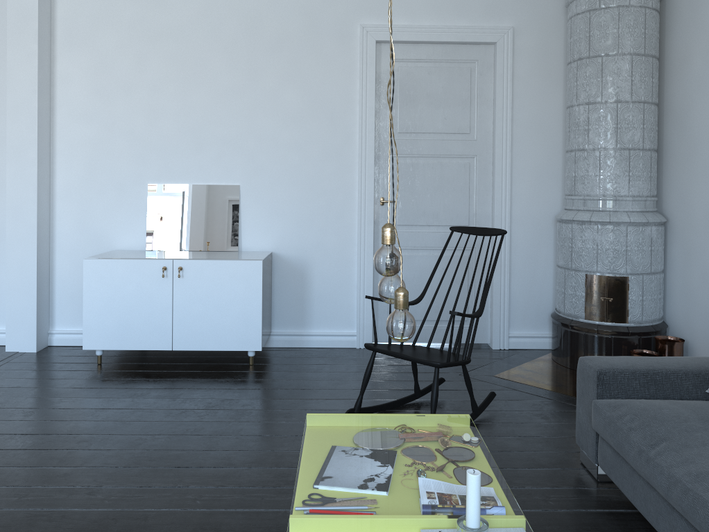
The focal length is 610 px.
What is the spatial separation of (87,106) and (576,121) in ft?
11.8

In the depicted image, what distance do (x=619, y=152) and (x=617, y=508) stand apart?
238 centimetres

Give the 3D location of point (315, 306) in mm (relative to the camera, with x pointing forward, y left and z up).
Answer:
(4758, 301, -303)

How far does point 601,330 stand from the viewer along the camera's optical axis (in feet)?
13.5

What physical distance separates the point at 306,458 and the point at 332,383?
557 cm

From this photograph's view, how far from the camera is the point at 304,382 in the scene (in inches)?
156

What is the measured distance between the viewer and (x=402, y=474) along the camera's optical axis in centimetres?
989

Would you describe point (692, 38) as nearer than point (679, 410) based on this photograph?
No

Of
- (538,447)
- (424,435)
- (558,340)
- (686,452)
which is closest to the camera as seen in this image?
(686,452)

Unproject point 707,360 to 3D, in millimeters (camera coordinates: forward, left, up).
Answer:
(2756, -1555, -410)

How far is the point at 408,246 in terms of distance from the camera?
476 cm

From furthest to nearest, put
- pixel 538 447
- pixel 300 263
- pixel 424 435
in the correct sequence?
pixel 424 435
pixel 300 263
pixel 538 447

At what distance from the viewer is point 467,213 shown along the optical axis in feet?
15.5

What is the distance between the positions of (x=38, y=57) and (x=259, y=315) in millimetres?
2480

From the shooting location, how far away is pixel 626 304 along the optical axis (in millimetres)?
4081

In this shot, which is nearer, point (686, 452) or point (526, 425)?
point (686, 452)

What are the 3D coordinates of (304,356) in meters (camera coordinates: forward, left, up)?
(4.53, 0.36, -0.65)

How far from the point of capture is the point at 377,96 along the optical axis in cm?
461

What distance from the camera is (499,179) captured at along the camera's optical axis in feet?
15.2

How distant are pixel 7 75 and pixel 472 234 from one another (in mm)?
3489

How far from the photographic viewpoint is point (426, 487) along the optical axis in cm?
1001

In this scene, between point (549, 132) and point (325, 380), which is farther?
point (549, 132)

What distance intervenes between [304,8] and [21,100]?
85.8 inches
